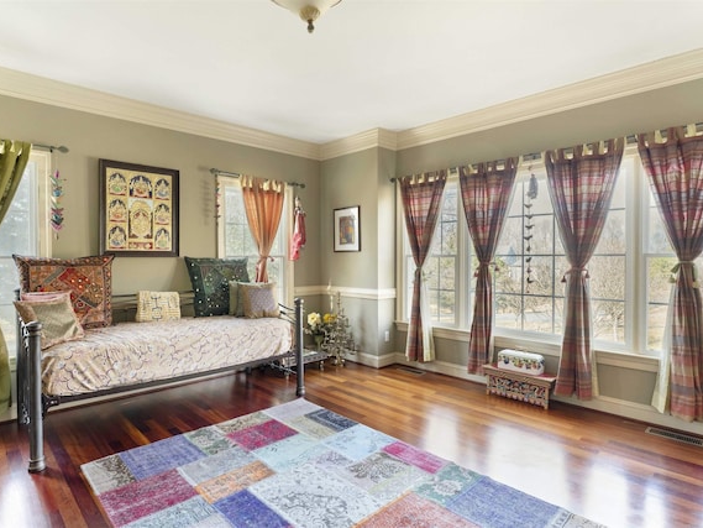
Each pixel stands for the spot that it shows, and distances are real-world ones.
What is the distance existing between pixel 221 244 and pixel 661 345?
4.05 meters

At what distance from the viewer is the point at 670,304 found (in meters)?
2.96

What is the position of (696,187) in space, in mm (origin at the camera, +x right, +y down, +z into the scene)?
(2404, -534, 2824)

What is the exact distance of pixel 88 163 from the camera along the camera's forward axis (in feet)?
11.5

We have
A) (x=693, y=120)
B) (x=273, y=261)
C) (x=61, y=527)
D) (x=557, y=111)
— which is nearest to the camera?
(x=61, y=527)

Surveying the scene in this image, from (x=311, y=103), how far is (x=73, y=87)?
201 centimetres

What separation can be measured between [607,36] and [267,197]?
338 cm

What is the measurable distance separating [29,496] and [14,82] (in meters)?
2.98

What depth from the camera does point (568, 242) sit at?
3402 mm

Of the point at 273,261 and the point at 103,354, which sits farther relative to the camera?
the point at 273,261

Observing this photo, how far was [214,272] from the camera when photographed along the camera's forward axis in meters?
4.12

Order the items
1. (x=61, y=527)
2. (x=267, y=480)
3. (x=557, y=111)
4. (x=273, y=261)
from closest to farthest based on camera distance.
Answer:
(x=61, y=527) < (x=267, y=480) < (x=557, y=111) < (x=273, y=261)

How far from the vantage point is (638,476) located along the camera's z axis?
2.36 m

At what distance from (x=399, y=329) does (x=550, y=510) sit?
285 cm

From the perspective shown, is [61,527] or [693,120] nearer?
[61,527]

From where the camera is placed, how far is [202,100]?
3.68 m

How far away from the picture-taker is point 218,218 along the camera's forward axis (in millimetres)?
4300

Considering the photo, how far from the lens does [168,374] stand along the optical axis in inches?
120

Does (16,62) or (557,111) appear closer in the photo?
(16,62)

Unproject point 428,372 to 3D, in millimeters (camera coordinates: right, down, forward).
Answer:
(847, 1206, 4455)

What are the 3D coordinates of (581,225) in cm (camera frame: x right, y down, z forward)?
(189, -32, 333)

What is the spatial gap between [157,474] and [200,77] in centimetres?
286

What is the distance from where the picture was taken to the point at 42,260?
123 inches
